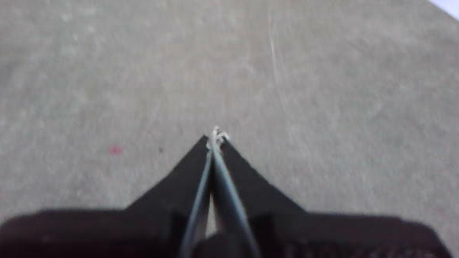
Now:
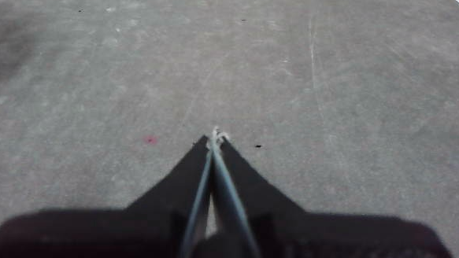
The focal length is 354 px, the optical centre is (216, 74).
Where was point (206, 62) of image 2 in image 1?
[169, 65]
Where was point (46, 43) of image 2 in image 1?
out of view
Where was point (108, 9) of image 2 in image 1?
[64, 17]
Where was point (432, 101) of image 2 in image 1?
[387, 85]
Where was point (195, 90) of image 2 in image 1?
[159, 94]
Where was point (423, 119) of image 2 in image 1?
[380, 103]
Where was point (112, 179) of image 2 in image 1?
[78, 194]
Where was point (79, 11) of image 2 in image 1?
[34, 21]
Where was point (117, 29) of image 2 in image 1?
[75, 37]
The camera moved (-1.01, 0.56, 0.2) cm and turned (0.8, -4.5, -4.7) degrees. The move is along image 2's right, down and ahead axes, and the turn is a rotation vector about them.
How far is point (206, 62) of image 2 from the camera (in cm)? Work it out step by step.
Same point in image 1: (169, 65)
Lens distortion: small
Without the rotation = (169, 65) rotated by (-0.8, 4.5, 4.7) degrees = (198, 67)
Disparity in x = 198 - 206 = -8 px, too small to triangulate
Depth by eye ≈ 40.1 cm
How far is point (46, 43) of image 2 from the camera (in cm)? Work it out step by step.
Same point in image 1: out of view, so can't triangulate
Depth by eye ≈ 41.2 cm
